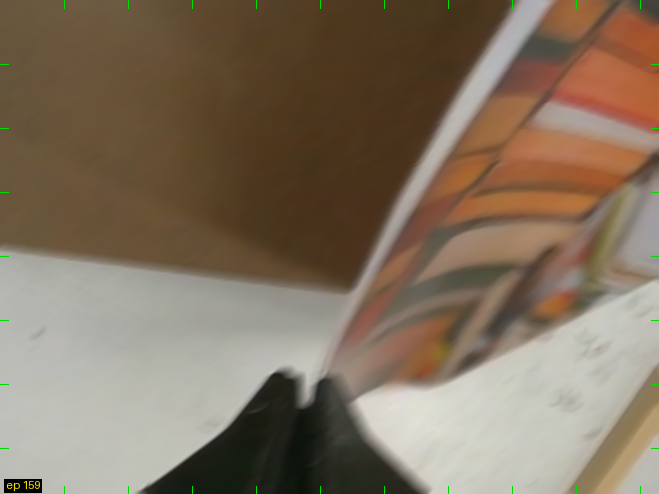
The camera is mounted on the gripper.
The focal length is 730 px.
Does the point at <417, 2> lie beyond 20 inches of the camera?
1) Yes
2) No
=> 2) No
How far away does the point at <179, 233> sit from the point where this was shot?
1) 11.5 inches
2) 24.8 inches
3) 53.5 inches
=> 1) 11.5 inches
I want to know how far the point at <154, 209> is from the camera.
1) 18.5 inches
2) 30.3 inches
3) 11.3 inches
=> 3) 11.3 inches
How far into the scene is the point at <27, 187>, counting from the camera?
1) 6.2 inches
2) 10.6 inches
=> 2) 10.6 inches
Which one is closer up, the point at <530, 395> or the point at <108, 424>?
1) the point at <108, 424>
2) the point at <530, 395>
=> 1) the point at <108, 424>
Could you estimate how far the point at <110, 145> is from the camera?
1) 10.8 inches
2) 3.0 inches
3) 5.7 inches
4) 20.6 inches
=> 1) 10.8 inches
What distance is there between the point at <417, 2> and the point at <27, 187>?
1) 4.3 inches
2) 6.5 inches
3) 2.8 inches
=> 2) 6.5 inches
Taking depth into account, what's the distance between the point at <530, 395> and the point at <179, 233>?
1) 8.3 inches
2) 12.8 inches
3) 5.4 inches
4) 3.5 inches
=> 1) 8.3 inches
